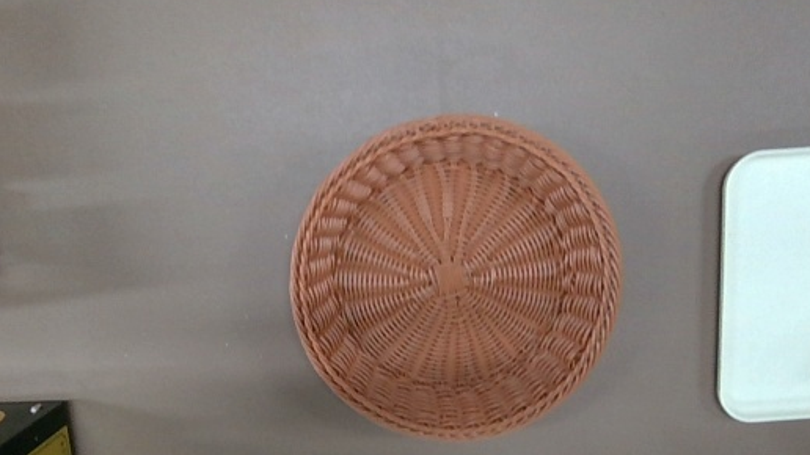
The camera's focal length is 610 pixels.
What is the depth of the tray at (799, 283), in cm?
60.3
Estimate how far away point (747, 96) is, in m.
0.559
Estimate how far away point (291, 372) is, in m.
0.614
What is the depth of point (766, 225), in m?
0.578
